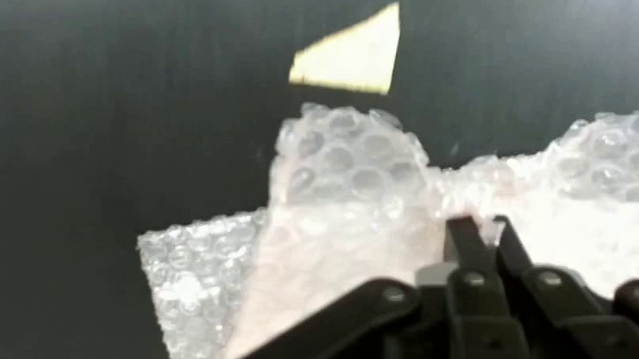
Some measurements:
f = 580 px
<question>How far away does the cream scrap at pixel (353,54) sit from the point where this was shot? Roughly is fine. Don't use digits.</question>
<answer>twenty-eight centimetres</answer>
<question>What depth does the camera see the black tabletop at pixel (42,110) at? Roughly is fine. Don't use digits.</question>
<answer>twenty-six centimetres</answer>
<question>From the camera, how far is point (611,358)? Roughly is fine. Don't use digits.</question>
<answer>nine centimetres</answer>
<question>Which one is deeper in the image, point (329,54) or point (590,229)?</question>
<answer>point (329,54)</answer>
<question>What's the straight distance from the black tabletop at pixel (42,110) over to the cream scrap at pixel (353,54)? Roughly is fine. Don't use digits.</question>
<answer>fourteen centimetres</answer>
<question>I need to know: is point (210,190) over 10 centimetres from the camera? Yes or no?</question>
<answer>yes</answer>
